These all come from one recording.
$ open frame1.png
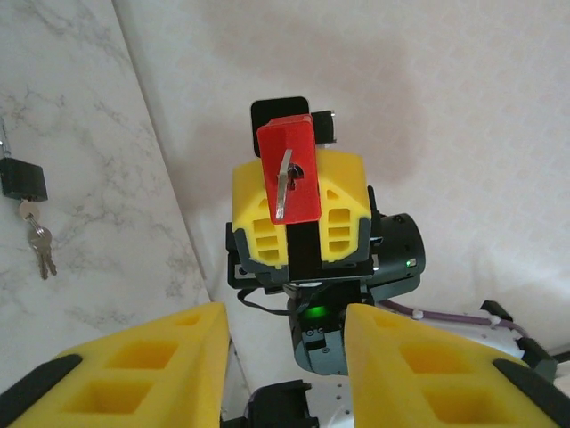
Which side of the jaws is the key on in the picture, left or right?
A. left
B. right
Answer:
A. left
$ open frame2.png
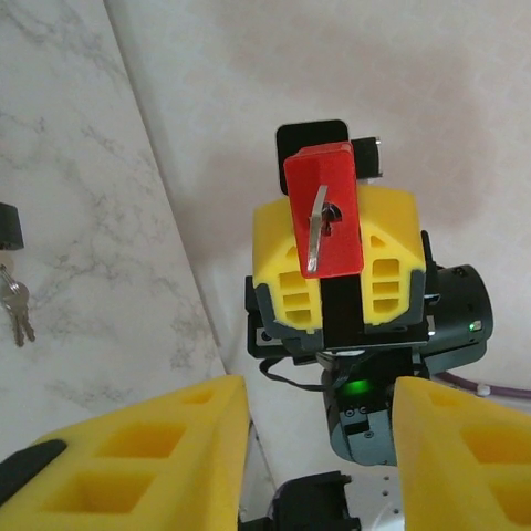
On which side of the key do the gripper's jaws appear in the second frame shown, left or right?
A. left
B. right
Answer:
B. right
